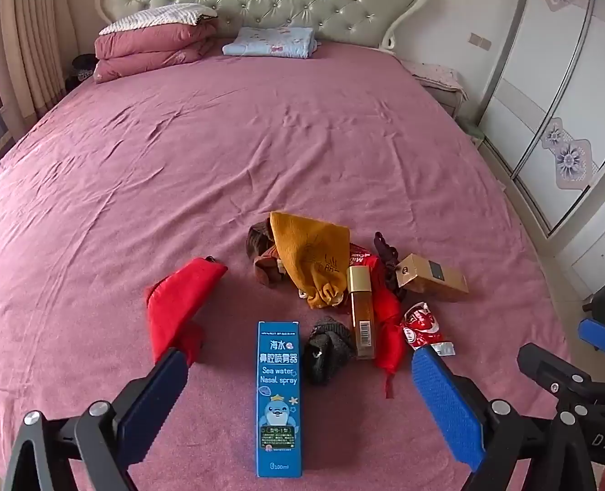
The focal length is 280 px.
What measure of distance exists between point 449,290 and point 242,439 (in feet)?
1.119

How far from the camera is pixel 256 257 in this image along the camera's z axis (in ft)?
1.255

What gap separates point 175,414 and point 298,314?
0.682ft

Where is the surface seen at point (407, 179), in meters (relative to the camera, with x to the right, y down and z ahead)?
(0.228, -0.148, 0.573)

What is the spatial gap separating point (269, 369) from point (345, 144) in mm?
540

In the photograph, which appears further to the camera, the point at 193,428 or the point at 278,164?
the point at 278,164

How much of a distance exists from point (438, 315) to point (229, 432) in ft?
1.093

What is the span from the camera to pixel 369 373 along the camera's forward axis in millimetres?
318

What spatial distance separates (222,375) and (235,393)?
2.8 cm

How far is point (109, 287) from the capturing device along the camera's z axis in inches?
13.96

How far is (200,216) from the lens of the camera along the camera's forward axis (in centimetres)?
45.8

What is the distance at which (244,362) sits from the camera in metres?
0.317

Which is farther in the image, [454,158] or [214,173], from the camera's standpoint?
[454,158]

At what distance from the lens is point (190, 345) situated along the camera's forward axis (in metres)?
0.280

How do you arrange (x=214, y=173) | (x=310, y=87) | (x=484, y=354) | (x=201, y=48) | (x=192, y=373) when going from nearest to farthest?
(x=192, y=373)
(x=484, y=354)
(x=214, y=173)
(x=310, y=87)
(x=201, y=48)

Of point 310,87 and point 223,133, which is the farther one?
point 310,87

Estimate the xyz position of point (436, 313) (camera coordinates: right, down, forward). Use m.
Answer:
(0.202, 0.099, 0.378)

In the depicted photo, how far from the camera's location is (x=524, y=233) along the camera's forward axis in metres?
0.551

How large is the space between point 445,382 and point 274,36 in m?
1.717

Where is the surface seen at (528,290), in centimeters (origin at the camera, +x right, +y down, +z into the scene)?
(46.5, 7.9, 42.9)

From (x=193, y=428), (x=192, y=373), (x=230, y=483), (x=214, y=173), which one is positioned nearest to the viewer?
(x=230, y=483)

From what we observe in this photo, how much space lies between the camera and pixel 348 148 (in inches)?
24.52

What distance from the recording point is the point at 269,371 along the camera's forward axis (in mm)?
272
